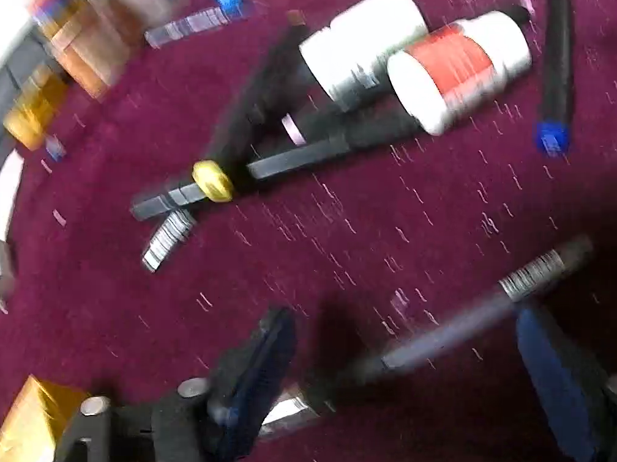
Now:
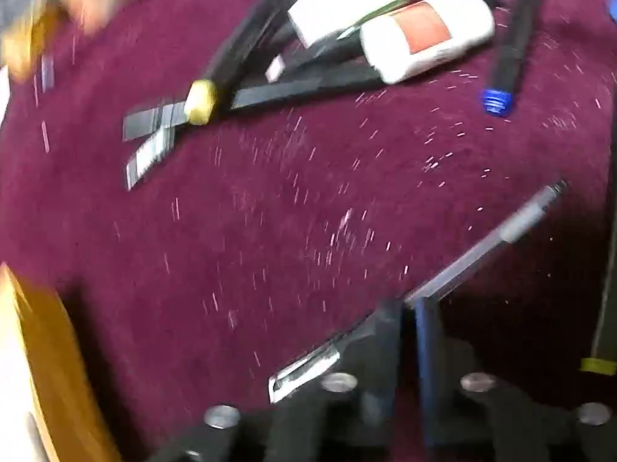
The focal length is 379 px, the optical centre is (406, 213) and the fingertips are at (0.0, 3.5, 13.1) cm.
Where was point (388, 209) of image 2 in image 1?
[451, 284]
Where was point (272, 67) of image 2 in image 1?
[287, 127]
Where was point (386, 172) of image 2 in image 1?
[441, 240]
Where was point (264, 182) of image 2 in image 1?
[300, 263]
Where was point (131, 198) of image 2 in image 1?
[154, 287]
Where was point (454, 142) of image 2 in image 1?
[513, 193]
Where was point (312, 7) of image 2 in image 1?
[324, 48]
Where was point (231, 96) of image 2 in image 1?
[250, 165]
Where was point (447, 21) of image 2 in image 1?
[483, 44]
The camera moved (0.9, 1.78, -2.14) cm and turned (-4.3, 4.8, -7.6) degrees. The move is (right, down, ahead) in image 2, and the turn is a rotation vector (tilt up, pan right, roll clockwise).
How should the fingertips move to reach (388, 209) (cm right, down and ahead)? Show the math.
Match in image 1: (451, 284)
Lens distortion: small
Corrected for the turn = (451, 284) rotated by (4.3, -4.8, 7.6) degrees = (411, 258)
Shift in y = 258 - 209 = 49 px
Pixels from centre = 258 - 213 = 45 px
Depth = (focal length * move down - pixels from centre * move ahead) / shift = (379 * 1.78 - 45 * (-2.14)) / 49 = (674.62 - (-96.3)) / 49 = 770.92 / 49 = 15.7 cm
Right of the camera = (x - centre x) * depth / focal length = (388 - 406) * 15.7 / 379 = -0.7 cm
Down from the camera = (y - centre y) * depth / focal length = (209 - 213) * 15.7 / 379 = -0.2 cm
Offset = (right, down, depth) - fingertips = (-0.7, -0.2, 15.7) - (0.0, 3.5, 13.1) = (-0.7, -3.7, 2.6) cm
Would closing now pinch that exact spot? no
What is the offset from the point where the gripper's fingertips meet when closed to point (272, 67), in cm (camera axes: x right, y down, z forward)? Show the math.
Match in image 1: (287, 127)
Lens distortion: too large to triangulate
Estimated depth: about 19.5 cm
Right of the camera: about -7.6 cm
Down from the camera: about -8.3 cm
Offset = (right, down, depth) - fingertips = (-7.6, -8.3, 19.5) - (0.0, 3.5, 13.1) = (-7.6, -11.8, 6.4) cm
Would closing now pinch that exact spot? no
